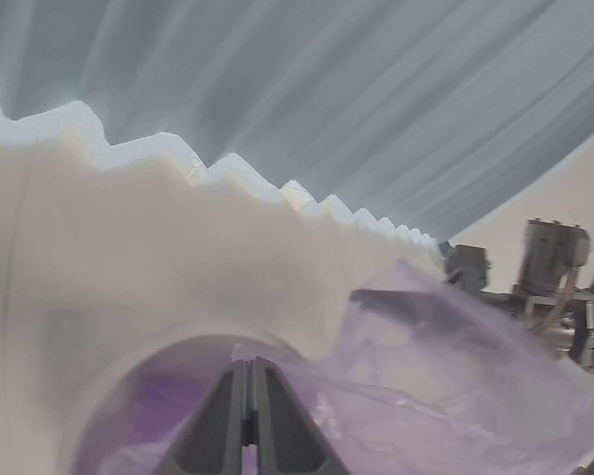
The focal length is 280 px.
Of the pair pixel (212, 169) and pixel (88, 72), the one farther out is pixel (212, 169).
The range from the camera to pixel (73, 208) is 348 mm.
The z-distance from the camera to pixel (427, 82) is 599 mm.
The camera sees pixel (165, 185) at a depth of 515 mm.
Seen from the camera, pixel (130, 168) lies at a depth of 466 mm.
